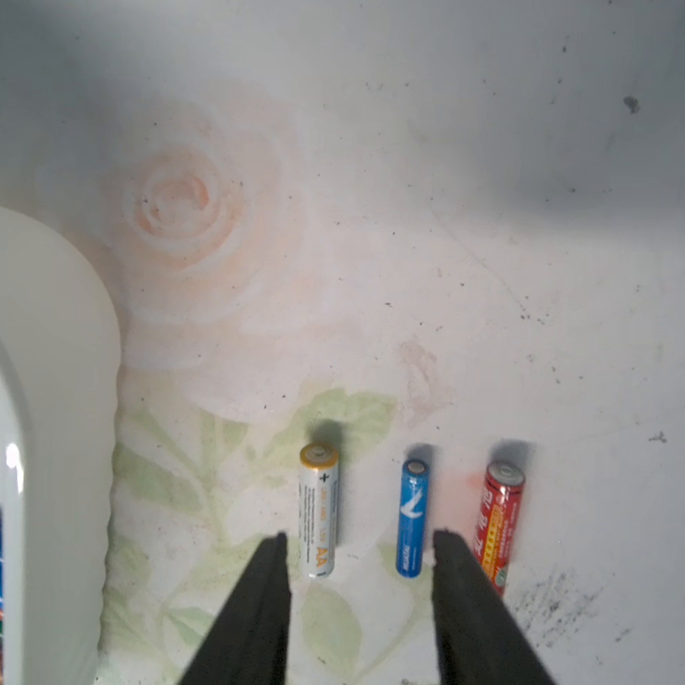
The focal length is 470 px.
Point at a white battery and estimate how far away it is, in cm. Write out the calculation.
Location: (317, 455)
Opposite edges: (316, 577), (319, 443)
Size in the image = √((319 − 316)² + (577 − 443)²) = 134 px
Actual size ≈ 5.0 cm
Depth = focal length × actual size ÷ size in the image = 470 × 5.0 ÷ 134 = 17.5 cm
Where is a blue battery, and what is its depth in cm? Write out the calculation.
Location: (414, 470)
Opposite edges: (408, 577), (416, 459)
Size in the image = √((416 − 408)² + (577 − 459)²) = 118 px
Actual size ≈ 4.5 cm
Depth = focal length × actual size ÷ size in the image = 470 × 4.5 ÷ 118 = 17.9 cm
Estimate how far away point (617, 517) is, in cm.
17.7
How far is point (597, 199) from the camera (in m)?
0.15
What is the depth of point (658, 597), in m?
0.18
